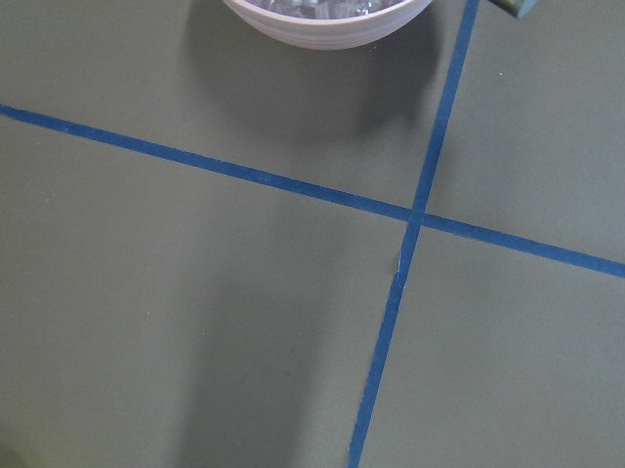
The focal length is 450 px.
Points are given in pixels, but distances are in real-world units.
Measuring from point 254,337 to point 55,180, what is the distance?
206 mm

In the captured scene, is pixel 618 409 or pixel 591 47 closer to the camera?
pixel 618 409

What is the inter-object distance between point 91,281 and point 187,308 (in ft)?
0.266

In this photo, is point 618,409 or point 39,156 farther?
point 39,156

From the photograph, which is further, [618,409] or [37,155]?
[37,155]

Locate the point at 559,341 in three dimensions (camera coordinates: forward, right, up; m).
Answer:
(0.333, 0.182, -0.081)

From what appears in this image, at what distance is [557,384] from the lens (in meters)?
0.331

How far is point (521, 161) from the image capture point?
0.345m

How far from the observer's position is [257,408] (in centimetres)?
34.2

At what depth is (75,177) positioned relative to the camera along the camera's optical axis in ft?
1.195

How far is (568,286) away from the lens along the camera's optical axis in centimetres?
33.6

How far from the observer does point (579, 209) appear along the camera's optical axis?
1.115ft

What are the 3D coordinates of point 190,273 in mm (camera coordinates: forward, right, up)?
(353, -95, -32)

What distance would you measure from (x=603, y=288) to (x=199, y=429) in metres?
0.321

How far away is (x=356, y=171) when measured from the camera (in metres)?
0.352

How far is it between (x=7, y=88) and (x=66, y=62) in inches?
2.15

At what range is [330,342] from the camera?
34.3 cm

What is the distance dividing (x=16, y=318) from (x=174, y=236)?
14.3cm

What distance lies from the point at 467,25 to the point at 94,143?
1.028ft

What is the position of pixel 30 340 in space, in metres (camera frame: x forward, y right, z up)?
(0.355, -0.223, -0.086)

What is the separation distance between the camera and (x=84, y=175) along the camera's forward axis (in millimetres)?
364
